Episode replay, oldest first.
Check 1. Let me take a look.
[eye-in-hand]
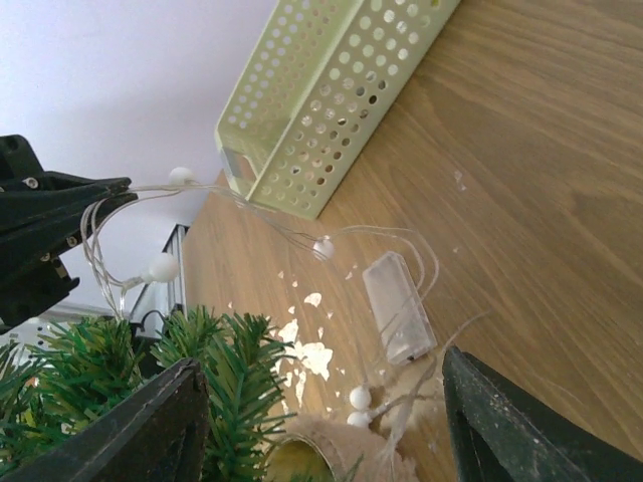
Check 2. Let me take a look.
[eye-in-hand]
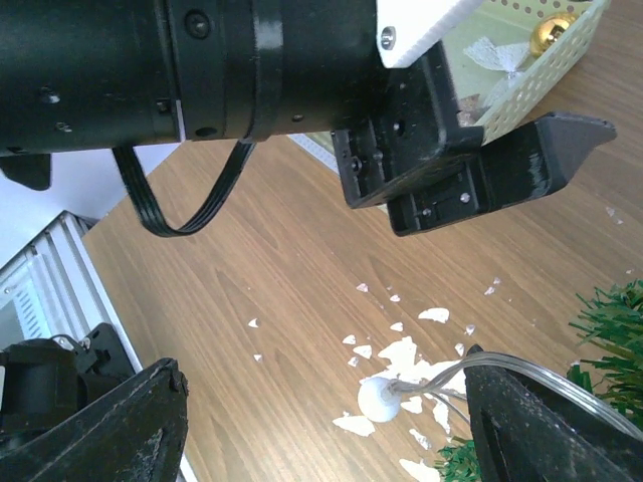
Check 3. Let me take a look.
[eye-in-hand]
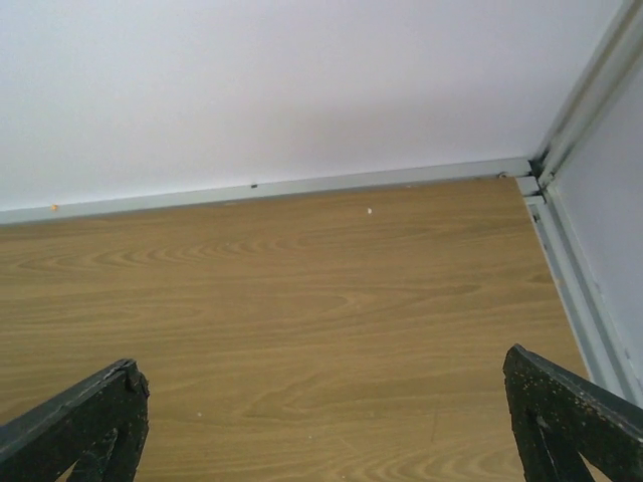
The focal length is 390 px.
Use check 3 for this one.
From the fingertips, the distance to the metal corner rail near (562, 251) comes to 42.7 cm.
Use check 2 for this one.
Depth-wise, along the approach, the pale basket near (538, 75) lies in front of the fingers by 30.7 cm.
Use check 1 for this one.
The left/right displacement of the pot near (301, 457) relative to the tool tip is 1.3 cm to the left.
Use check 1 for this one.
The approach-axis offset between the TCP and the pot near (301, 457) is 8.3 cm.
